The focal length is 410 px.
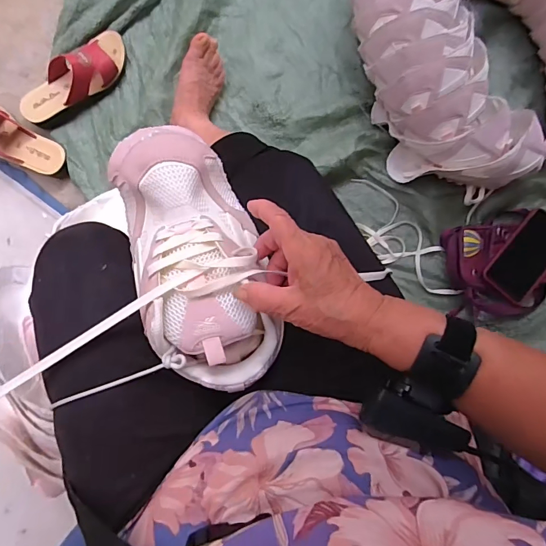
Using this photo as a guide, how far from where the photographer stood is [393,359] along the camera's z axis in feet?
0.97

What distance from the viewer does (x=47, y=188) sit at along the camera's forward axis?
759 millimetres

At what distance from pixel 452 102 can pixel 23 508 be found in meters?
1.02

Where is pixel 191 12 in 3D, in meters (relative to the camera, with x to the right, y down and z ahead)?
(-0.151, -0.482, 0.742)

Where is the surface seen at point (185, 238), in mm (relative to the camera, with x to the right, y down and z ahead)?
(-78, -31, 357)

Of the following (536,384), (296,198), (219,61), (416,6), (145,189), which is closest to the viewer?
(536,384)

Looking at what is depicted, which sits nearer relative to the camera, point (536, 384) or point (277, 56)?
point (536, 384)

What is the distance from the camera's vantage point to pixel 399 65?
0.64 m

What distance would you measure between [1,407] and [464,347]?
533 mm

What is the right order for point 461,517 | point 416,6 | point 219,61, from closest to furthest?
point 461,517
point 416,6
point 219,61

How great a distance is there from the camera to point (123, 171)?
0.37 metres

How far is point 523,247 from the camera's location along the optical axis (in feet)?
2.37

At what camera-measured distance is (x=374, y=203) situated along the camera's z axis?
768 millimetres

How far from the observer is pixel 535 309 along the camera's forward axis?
2.485 feet

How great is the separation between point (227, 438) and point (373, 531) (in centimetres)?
16.2

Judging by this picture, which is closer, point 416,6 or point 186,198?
point 186,198

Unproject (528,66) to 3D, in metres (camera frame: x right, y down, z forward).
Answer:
(0.466, -0.379, 0.775)

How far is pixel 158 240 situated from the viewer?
359 mm

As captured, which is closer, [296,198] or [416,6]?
[296,198]

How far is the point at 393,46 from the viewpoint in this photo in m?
0.63

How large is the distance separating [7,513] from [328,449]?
759 mm

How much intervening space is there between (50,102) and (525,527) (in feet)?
2.86

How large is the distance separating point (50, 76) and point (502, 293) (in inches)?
35.27
